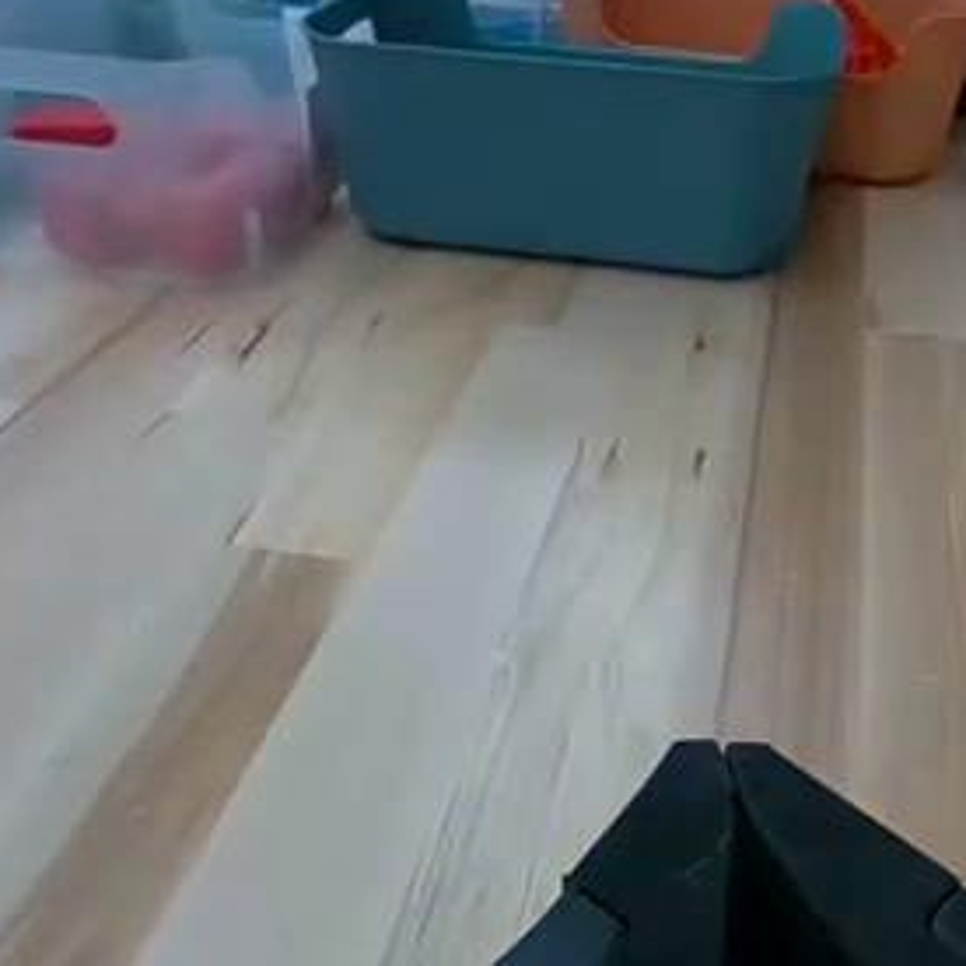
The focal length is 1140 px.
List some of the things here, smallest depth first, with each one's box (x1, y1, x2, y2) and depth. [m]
1. red object: [38, 175, 140, 266], 0.416 m
2. red object: [182, 119, 256, 172], 0.418 m

